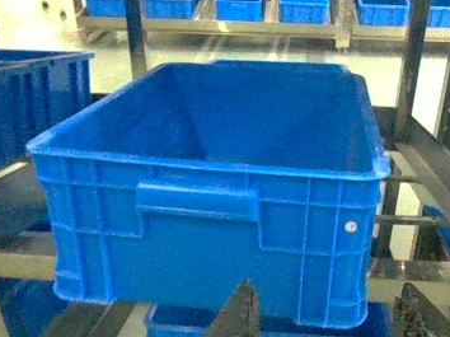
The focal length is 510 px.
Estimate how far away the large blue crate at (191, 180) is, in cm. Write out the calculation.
Physical size ≈ 30.7 cm
Opposite edges: (35, 163), (377, 201)
Size in pixels = √((377 − 35)² + (201 − 163)²) = 344 px
Distance from the camera = focal length × physical size / size in pixels = 510 × 30.7 / 344 = 45.5 cm
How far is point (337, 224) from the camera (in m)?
0.45
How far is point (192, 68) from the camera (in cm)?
82.8
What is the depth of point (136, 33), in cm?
118.2
